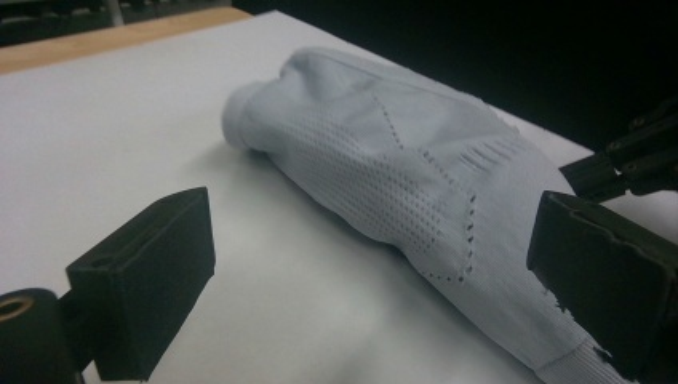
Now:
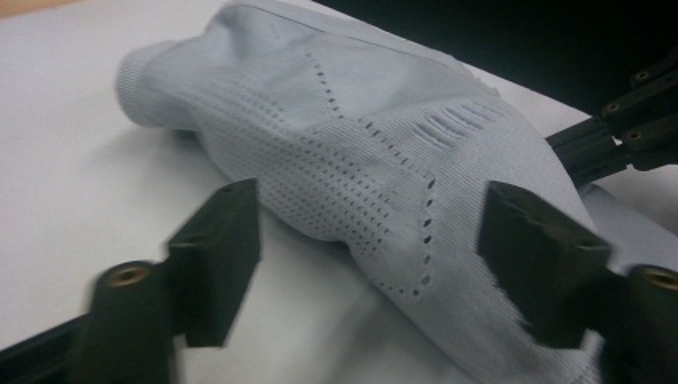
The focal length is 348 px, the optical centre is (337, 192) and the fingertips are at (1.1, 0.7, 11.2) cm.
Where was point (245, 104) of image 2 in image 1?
[329, 135]
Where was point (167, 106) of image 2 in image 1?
[264, 134]
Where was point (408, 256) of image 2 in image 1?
[455, 251]
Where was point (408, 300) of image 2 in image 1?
[454, 285]
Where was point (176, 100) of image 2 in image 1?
[274, 129]
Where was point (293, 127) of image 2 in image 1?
[367, 153]
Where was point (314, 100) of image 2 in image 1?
[381, 133]
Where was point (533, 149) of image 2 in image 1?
[549, 176]
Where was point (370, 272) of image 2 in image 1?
[422, 266]
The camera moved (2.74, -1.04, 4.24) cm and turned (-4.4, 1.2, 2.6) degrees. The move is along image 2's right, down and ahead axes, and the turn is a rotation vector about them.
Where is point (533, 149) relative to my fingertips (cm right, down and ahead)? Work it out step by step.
In image 1: (549, 176)
Lens distortion: small
Without the rotation = (549, 176) rotated by (4.4, -1.2, -2.6) degrees = (539, 140)
Parallax in y = 140 - 149 = -9 px, too small to triangulate
Depth ≈ 13.4 cm
Right of the camera = (x - centre x) × depth / focal length = (533 - 337) × 13.4 / 348 = 7.5 cm
Down from the camera = (y - centre y) × depth / focal length = (149 - 192) × 13.4 / 348 = -1.7 cm
Offset = (right, down, depth) - fingertips = (7.5, -1.7, 13.4) - (1.1, 0.7, 11.2) = (6.4, -2.4, 2.2) cm
Is that point where the fingertips would close? no
